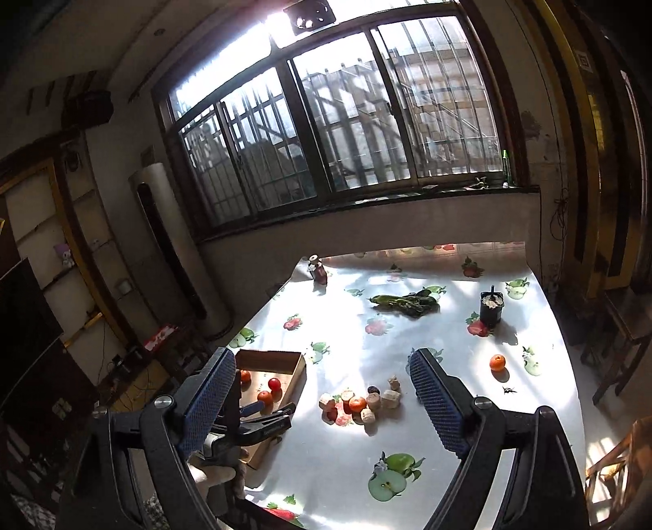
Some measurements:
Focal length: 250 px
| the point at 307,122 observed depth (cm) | 138.5 |
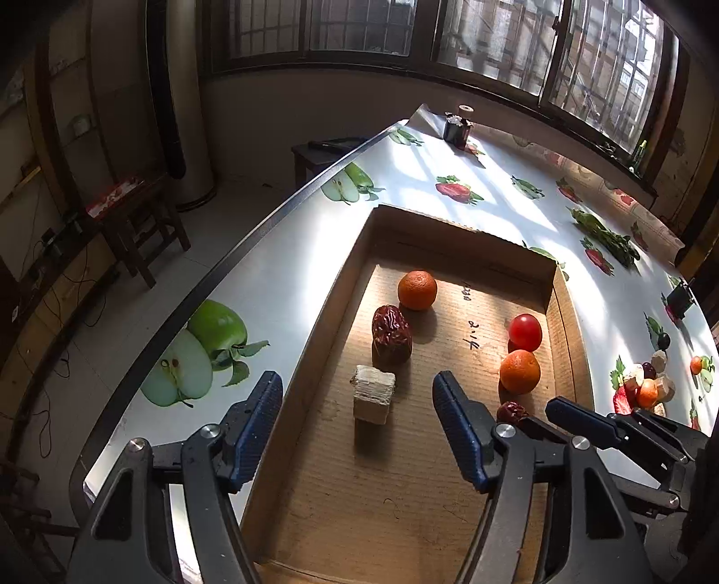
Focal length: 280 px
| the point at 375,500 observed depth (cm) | 13.1 |
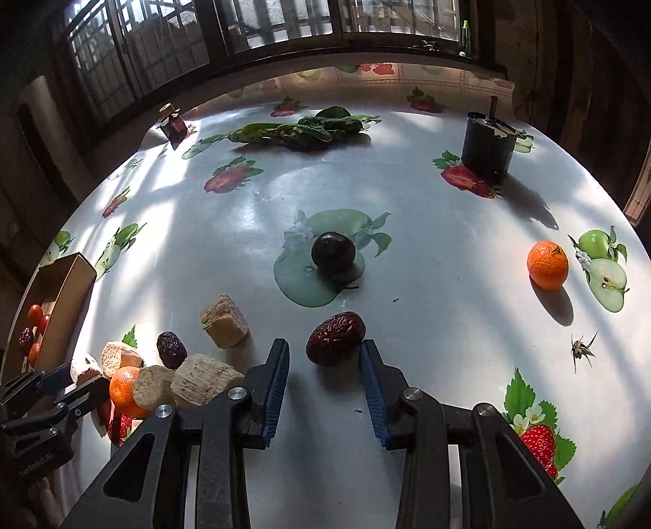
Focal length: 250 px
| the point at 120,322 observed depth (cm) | 15.8 |
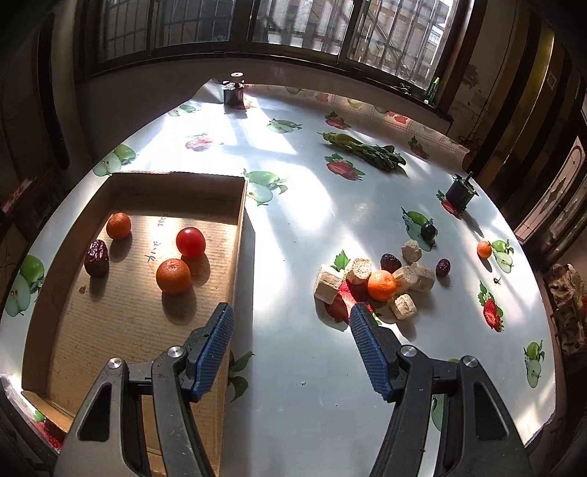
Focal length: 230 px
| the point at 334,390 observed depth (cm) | 16.1 |
